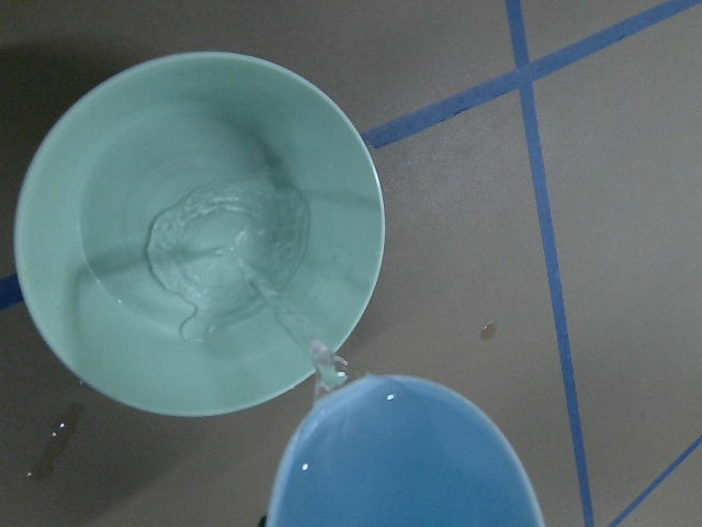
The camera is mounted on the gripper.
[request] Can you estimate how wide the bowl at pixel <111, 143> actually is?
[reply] 0.120 m.
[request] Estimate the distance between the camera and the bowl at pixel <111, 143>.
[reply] 0.177 m.
